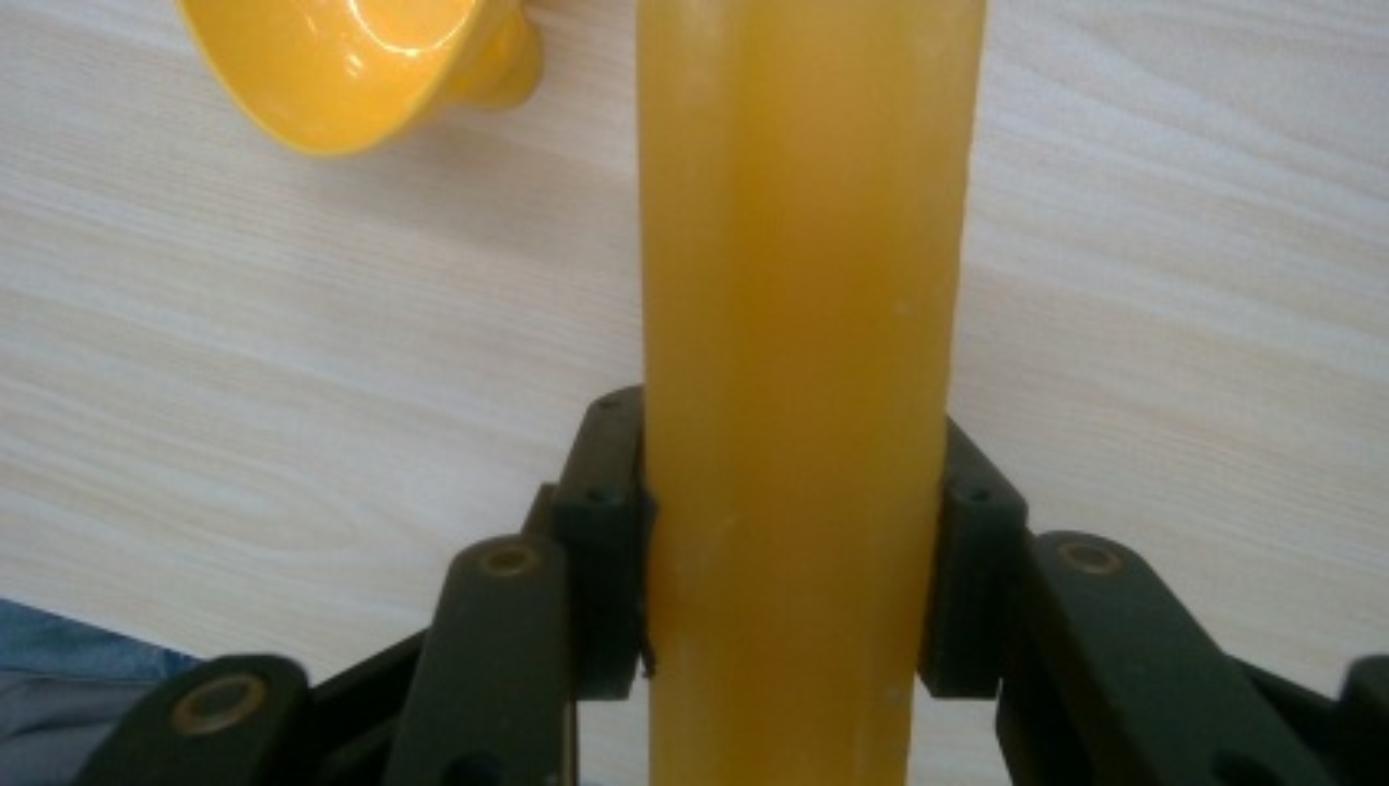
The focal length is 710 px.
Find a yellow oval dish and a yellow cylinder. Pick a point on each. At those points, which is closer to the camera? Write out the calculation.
Yellow oval dish: at (335, 70), depth: about 16.0 cm
Yellow cylinder: at (807, 93), depth: about 6.2 cm
Comparison: 6.2 < 16.0
Closer to the camera: yellow cylinder
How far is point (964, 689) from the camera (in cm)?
8.0
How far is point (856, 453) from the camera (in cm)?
7.1
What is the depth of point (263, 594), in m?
0.23
